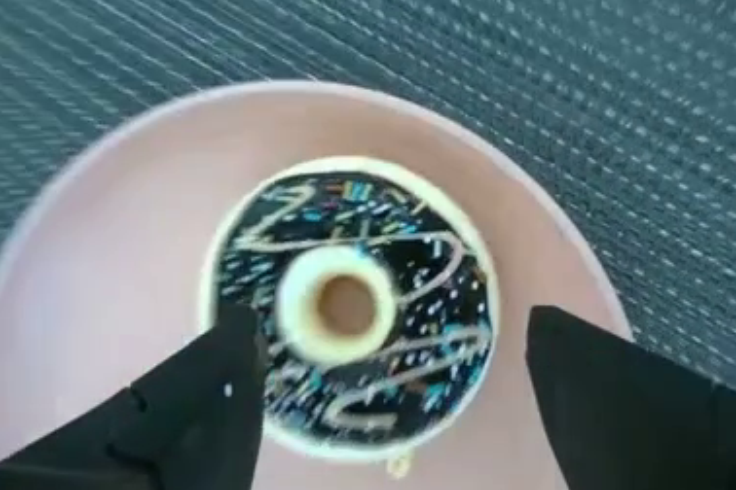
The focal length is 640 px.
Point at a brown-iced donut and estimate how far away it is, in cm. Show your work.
Pixel: (345, 306)
Edges: (278, 177), (434, 434)
Apparent span = √((434 - 278)² + (434 - 177)²) = 301 px
Real span ≈ 7.7 cm
Distance = focal length · real span / apparent span = 640 · 7.7 / 301 = 16.4 cm
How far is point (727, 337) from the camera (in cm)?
17.9
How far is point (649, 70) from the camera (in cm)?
18.5
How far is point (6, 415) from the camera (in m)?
0.19
